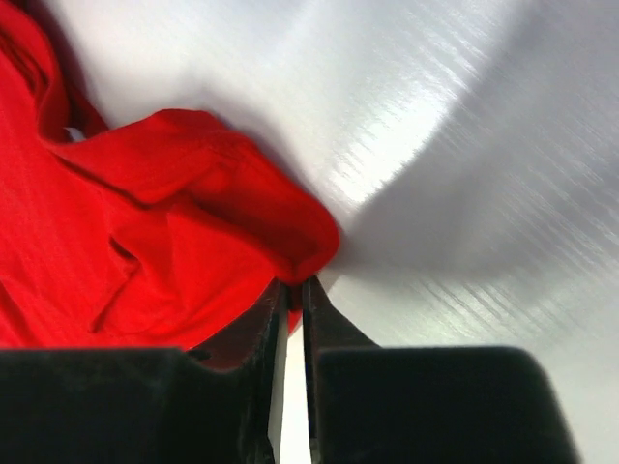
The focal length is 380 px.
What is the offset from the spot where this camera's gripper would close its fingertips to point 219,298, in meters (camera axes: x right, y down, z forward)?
(-0.037, 0.010, 0.025)

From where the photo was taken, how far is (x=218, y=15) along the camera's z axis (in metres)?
0.132

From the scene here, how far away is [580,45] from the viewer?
87 millimetres

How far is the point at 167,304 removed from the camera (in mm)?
195

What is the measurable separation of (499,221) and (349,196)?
0.049 meters

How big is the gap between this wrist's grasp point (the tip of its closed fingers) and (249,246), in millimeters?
24

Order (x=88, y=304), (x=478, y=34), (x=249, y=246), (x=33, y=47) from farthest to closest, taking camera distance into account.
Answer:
(x=88, y=304) → (x=33, y=47) → (x=249, y=246) → (x=478, y=34)

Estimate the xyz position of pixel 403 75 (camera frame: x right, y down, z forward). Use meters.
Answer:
(0.027, -0.046, 0.110)

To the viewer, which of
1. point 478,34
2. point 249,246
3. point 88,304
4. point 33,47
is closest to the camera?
point 478,34

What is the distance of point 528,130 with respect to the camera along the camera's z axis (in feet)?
0.327

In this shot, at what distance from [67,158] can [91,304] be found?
0.383 feet

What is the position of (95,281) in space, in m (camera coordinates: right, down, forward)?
(-0.136, 0.030, 0.237)

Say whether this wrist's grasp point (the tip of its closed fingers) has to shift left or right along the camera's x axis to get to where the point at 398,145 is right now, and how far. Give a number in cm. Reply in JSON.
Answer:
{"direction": "right", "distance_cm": 3.3}

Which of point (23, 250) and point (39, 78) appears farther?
point (23, 250)

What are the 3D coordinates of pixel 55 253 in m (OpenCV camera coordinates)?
(-0.172, 0.013, 0.251)

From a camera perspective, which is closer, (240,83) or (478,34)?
(478,34)

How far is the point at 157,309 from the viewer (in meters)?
0.203

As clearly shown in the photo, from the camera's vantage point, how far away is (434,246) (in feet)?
0.417

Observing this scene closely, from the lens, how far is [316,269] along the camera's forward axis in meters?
0.145

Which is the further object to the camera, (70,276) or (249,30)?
(70,276)

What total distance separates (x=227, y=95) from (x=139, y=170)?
0.049 meters

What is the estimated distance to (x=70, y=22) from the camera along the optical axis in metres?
0.173

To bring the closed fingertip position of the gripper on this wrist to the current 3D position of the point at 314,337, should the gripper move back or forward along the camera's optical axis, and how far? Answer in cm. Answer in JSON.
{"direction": "back", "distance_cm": 6.3}

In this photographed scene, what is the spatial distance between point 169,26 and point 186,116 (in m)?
0.034

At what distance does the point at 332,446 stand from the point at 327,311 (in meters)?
0.075

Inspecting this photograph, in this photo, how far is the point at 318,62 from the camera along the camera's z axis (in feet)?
0.396

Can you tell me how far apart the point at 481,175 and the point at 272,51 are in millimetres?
79
